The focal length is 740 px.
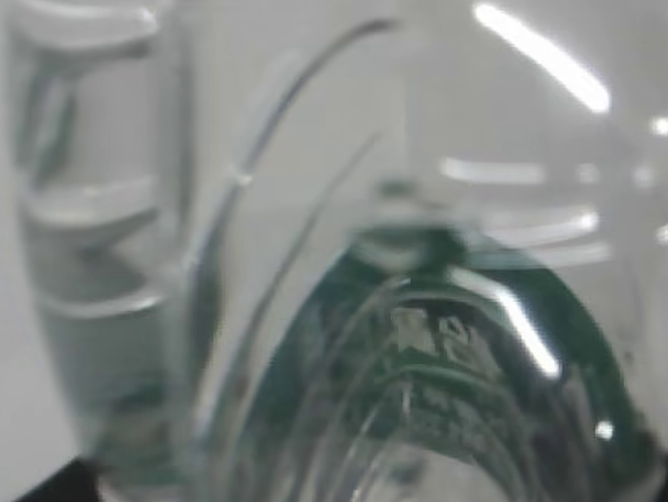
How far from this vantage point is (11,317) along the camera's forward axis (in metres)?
0.335

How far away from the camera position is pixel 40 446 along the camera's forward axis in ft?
1.206

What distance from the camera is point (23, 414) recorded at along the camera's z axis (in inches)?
13.89

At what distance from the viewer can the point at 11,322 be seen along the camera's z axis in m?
0.335
